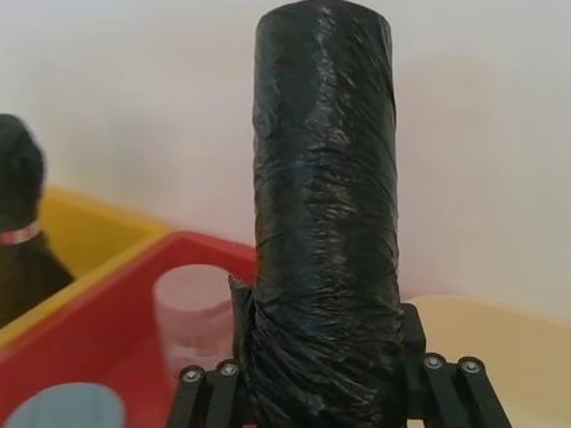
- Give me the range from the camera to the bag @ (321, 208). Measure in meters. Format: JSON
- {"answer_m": 0.138}
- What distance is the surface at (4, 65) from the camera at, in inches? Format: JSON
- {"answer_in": 17.9}
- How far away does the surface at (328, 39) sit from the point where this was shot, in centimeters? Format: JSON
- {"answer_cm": 13.4}
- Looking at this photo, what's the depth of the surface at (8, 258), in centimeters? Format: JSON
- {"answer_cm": 36.5}
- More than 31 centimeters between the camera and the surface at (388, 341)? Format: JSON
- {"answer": false}
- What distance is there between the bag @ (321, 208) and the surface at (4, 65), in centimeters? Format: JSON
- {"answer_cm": 42.1}
